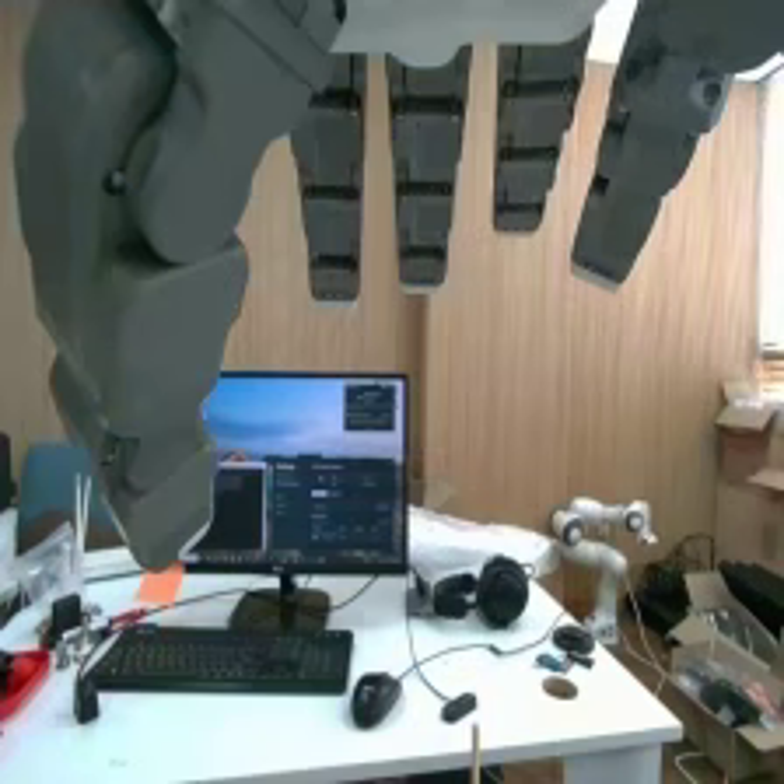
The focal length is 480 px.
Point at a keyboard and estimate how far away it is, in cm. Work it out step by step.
Location: (145, 656)
Endpoints: (107, 657), (348, 662)
Size in pixels = sqrt((348 - 107)**2 + (662 - 657)**2) = 241 px
True size ~ 43.0 cm
Depth = focal length * true size / size in pixels = 480 * 43.0 / 241 = 85.6 cm
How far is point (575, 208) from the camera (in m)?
2.725
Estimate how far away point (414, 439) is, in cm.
272.0
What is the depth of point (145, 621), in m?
1.000
